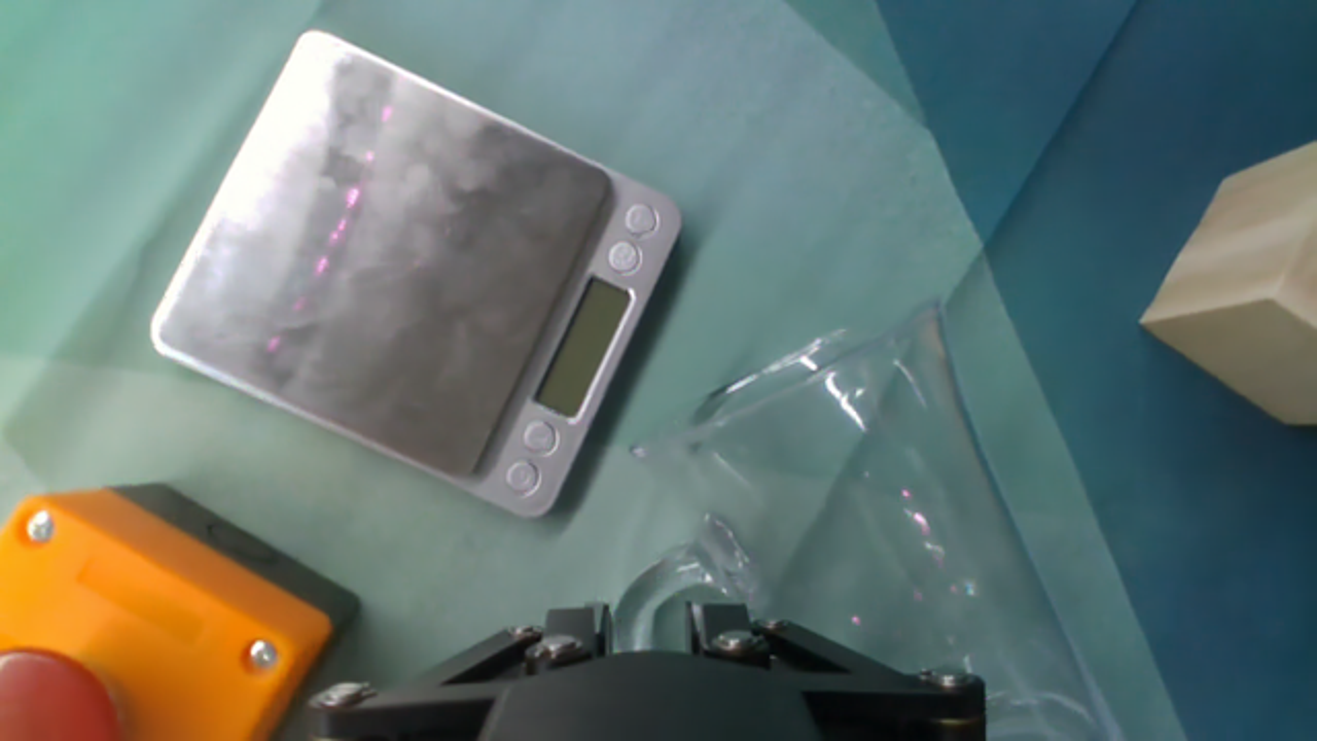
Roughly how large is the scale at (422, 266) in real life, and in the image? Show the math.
Actual size ~ 12.5 cm
Edge pixels: (223, 184), (616, 367)
Size in pixels = sqrt((616 - 223)**2 + (367 - 184)**2) = 434 px
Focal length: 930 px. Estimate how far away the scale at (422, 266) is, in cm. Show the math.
Depth = focal length * actual size / size in pixels = 930 * 12.5 / 434 = 26.8 cm
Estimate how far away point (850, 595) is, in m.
0.27
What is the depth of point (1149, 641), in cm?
29.3
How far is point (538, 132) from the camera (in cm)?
29.3
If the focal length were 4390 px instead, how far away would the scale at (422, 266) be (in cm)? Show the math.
Depth = focal length * actual size / size in pixels = 4390 * 12.5 / 434 = 126.4 cm
